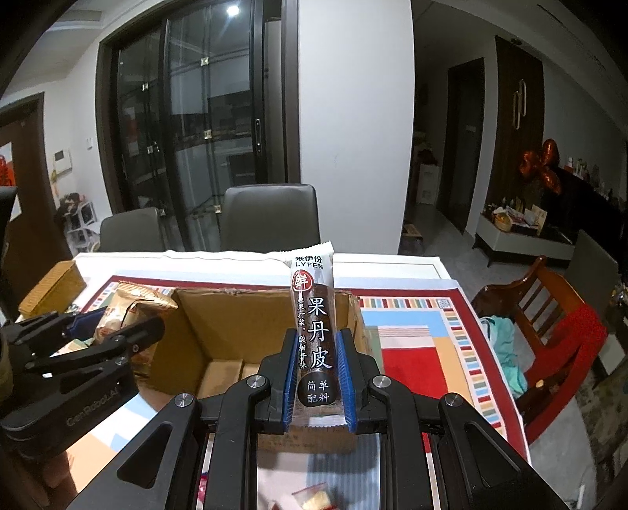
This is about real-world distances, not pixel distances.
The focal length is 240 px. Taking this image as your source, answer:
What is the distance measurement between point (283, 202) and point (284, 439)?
788 mm

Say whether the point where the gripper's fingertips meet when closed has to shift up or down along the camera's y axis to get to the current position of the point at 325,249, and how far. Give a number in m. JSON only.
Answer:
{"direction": "up", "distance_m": 0.050}

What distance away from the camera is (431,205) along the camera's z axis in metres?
3.197

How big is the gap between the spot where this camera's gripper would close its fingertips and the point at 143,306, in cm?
12.2

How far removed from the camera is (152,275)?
56.6cm

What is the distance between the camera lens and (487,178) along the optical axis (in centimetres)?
182.3

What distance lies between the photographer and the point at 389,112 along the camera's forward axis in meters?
1.008

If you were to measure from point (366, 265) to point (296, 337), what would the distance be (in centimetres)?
50.8

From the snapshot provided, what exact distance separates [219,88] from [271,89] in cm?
33.0

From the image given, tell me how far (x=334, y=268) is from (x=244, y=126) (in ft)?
3.720

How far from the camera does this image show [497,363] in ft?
1.062

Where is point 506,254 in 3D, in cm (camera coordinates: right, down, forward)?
(185.9, -15.2, 184.9)

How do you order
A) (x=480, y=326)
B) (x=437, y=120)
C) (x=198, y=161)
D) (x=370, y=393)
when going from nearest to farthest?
1. (x=370, y=393)
2. (x=480, y=326)
3. (x=198, y=161)
4. (x=437, y=120)

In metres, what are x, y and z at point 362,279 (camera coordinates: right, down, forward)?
(0.103, 0.021, 0.548)

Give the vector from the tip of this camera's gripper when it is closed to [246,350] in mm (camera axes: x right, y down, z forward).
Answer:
(-107, 82, 205)

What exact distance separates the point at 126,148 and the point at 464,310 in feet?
7.352

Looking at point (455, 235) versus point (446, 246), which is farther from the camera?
point (455, 235)

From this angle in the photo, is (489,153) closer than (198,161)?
No

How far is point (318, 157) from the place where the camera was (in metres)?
1.180

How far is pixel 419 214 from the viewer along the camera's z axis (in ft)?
9.469

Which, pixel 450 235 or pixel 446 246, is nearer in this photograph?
pixel 446 246

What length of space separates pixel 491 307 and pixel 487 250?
1791mm

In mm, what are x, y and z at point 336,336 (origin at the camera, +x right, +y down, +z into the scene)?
(10, 33, 118)

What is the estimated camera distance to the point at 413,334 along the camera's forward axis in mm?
406

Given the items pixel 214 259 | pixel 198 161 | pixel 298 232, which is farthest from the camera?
pixel 198 161

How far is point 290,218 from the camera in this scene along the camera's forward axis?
866 mm

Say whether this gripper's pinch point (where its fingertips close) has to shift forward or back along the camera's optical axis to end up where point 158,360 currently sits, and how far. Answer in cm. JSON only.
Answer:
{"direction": "forward", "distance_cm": 9.5}
